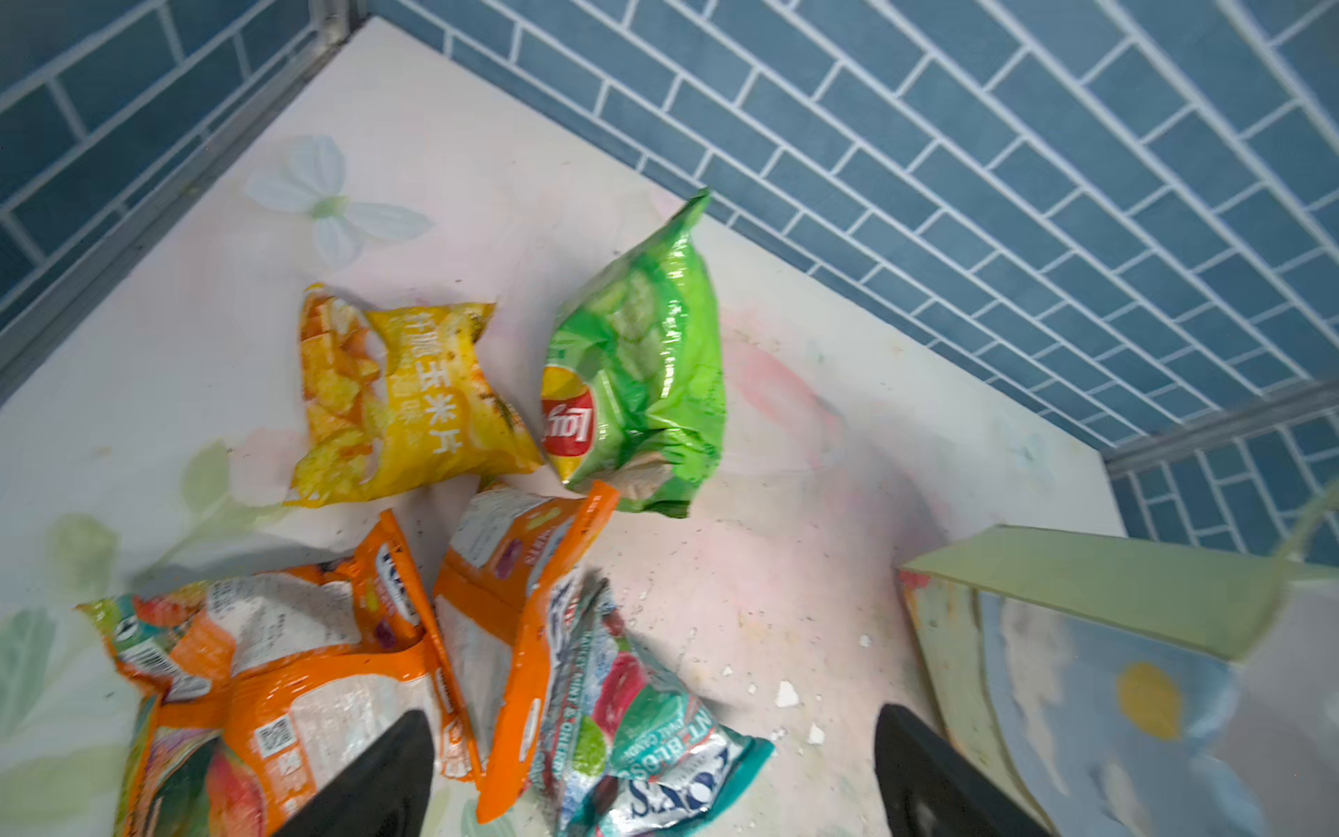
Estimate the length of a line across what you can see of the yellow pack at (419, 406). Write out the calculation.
True size: about 10.3 cm
Edge pixels: (414, 488), (426, 307)
Size in the image = sqrt((426 - 414)^2 + (488 - 307)^2) = 181 px
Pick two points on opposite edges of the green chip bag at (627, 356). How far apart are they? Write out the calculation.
True size: about 11.1 cm
Edge pixels: (546, 360), (721, 352)
Size in the image = sqrt((721 - 546)^2 + (360 - 352)^2) = 175 px
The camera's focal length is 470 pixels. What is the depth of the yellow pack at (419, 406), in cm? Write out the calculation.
Depth = focal length * true size / size in the image = 470 * 10.3 / 181 = 26.7 cm
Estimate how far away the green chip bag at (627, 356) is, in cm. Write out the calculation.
Depth = focal length * true size / size in the image = 470 * 11.1 / 175 = 29.8 cm
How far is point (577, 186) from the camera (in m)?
0.455
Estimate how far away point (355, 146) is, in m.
0.367
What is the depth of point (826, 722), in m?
0.363
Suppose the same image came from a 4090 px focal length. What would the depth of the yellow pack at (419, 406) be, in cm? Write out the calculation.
Depth = focal length * true size / size in the image = 4090 * 10.3 / 181 = 232.7 cm
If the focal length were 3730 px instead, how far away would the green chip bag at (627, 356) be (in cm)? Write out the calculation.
Depth = focal length * true size / size in the image = 3730 * 11.1 / 175 = 236.6 cm
